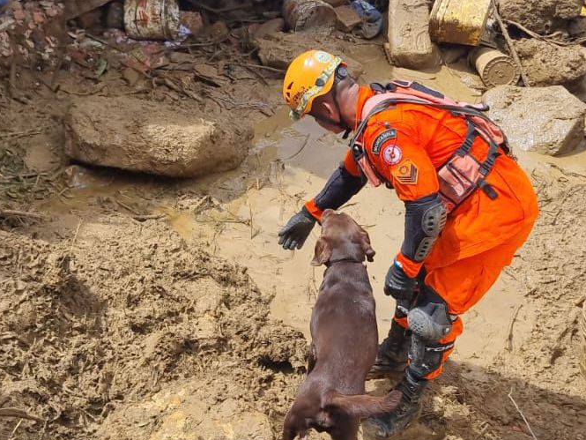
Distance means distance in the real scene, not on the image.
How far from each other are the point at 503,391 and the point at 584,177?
2830mm

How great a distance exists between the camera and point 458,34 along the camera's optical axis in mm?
8534

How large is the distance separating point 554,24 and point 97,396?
6435mm

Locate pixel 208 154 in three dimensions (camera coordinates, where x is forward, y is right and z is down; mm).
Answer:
(6498, -640, -490)

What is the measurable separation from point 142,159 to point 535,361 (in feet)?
9.70

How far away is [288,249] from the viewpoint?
5.10m

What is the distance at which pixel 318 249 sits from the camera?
4650 mm

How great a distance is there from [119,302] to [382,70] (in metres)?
4.51

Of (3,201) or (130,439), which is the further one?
(3,201)

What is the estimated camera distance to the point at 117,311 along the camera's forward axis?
4.86 metres

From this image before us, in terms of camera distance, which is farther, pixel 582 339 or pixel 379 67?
pixel 379 67

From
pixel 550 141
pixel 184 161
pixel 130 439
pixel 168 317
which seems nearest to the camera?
pixel 130 439

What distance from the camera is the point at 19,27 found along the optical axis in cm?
734

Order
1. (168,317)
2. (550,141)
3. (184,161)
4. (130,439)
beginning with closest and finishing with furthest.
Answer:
(130,439) < (168,317) < (184,161) < (550,141)

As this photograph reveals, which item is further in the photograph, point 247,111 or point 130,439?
point 247,111

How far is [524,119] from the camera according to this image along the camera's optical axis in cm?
773

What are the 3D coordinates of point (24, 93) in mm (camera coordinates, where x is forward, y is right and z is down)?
(6953, -2223, -1050)

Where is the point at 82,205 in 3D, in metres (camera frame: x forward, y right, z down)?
(6.12, -1.52, -0.11)

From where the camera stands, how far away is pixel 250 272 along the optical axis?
5.82 meters

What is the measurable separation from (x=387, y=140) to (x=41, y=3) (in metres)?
4.83

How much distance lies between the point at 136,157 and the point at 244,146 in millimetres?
1015

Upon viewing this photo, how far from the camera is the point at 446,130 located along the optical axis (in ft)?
13.6

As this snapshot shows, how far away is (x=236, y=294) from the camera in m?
5.36
